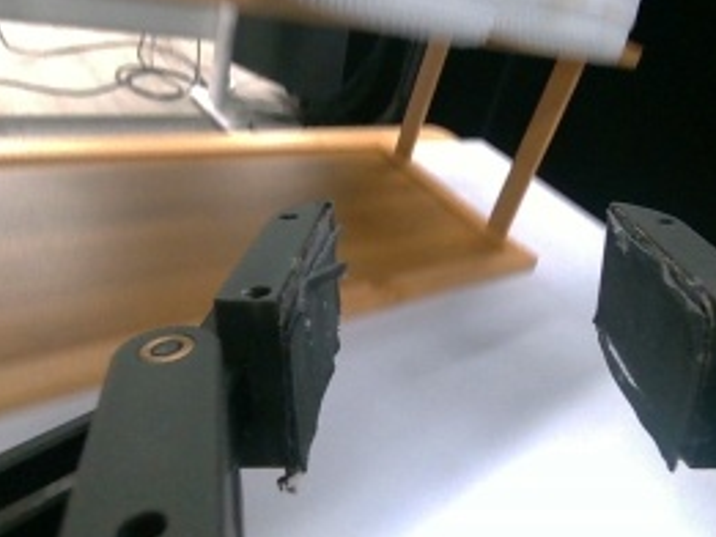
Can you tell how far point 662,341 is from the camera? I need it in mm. 85 mm
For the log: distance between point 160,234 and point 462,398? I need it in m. 0.215 m
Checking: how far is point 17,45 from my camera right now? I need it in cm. 215.6 cm
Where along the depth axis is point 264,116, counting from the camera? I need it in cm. 221.6 cm
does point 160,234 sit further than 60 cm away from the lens no
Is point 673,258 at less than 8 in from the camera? yes
